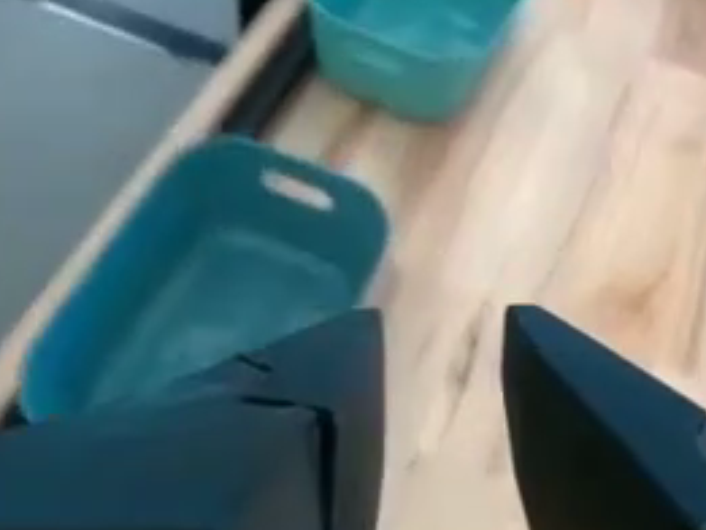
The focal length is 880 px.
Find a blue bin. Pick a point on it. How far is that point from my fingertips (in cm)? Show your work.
Where the fingertips would meet: at (441, 349), depth ≈ 11.0 cm
Blue bin: at (239, 258), depth ≈ 42.6 cm
Ahead = object depth - fingertip depth = 42.6 - 11.0 = 31.6 cm
Right of the fingertips ≈ -6.9 cm
Down from the fingertips ≈ 1.1 cm
Total distance = √(ahead² + right² + down²) = √(31.6² + (-6.9)² + 1.1²) = 32.4 cm
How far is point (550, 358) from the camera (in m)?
0.087
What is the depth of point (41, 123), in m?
1.578
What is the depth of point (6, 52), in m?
1.682
